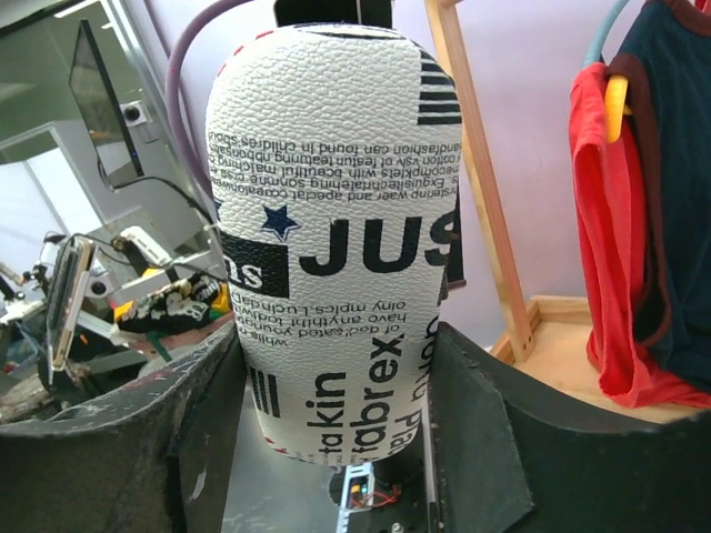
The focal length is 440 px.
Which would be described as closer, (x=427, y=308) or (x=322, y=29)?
(x=322, y=29)

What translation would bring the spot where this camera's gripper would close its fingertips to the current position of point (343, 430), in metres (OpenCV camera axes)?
(0.000, 0.035, 0.001)

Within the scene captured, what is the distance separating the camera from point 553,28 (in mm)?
621

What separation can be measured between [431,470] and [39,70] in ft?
12.978

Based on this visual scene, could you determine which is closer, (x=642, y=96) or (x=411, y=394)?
(x=411, y=394)

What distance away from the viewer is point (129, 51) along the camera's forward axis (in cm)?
76.1

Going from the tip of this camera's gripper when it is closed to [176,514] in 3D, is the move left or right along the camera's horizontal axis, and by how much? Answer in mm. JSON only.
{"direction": "left", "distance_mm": 30}

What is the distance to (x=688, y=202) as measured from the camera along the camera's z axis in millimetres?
402

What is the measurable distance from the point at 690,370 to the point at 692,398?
0.119ft

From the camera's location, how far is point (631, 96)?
13.54 inches

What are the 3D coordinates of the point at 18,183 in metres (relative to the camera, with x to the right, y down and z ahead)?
(-2.548, -0.653, 3.253)

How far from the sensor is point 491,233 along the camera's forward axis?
2.122 ft

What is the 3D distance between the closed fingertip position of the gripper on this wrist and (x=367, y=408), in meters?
0.027

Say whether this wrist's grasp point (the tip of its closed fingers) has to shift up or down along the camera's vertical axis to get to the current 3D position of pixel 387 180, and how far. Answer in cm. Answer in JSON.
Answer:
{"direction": "up", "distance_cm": 4.1}

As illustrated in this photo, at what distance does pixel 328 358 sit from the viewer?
13.0 cm

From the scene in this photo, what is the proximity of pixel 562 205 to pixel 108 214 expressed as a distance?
3182 mm

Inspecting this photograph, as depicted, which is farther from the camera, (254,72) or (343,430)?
(343,430)

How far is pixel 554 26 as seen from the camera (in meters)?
0.619

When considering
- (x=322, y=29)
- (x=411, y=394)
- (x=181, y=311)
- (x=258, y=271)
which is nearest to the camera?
(x=322, y=29)

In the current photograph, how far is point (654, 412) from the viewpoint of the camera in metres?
0.500

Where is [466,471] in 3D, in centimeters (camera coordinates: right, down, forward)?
(2.8, 5.0, 10.9)

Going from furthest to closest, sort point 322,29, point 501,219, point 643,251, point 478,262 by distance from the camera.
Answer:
1. point 478,262
2. point 501,219
3. point 643,251
4. point 322,29

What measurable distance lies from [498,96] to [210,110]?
671 mm

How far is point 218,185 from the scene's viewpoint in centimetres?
10.6

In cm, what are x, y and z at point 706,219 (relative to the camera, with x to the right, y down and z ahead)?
(33.7, -4.9, 41.4)

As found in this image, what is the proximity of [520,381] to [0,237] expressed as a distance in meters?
4.129

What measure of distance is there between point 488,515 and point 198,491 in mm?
63
